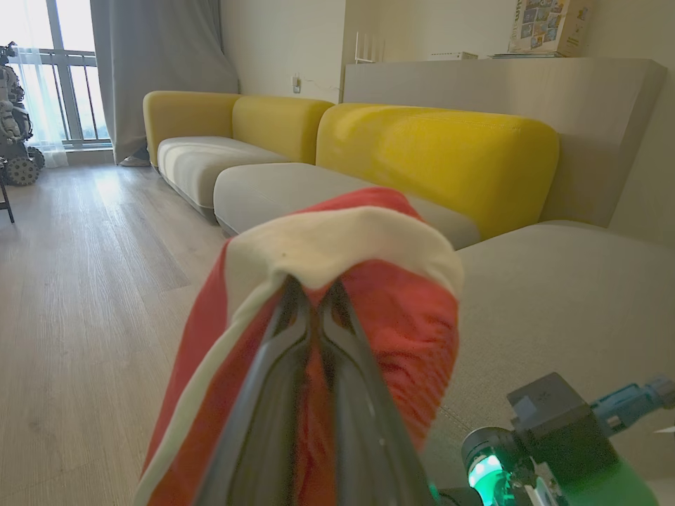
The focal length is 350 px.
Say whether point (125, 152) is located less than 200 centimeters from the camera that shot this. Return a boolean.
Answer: False
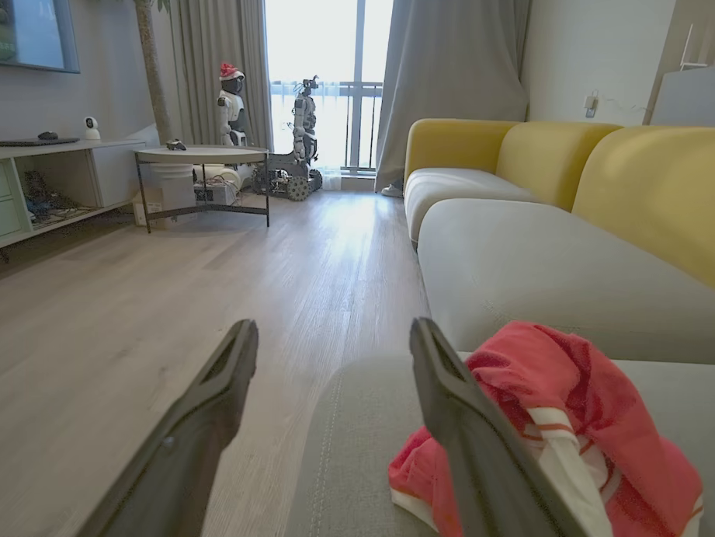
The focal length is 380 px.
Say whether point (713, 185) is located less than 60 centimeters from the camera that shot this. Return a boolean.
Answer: False
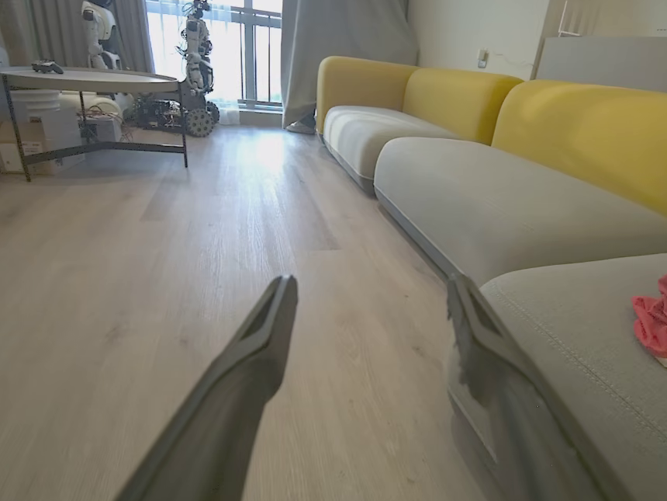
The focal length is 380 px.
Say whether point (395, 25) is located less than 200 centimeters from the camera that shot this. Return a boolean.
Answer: False
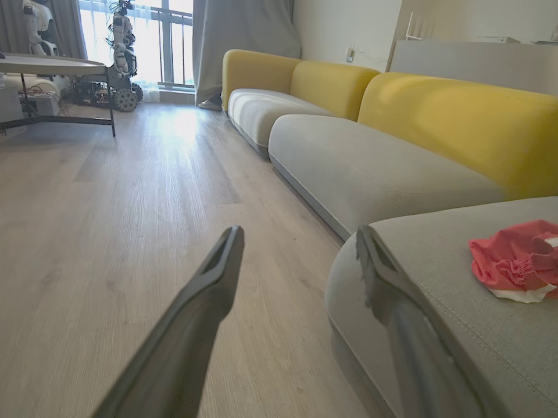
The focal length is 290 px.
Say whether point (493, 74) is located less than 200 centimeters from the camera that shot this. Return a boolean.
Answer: True
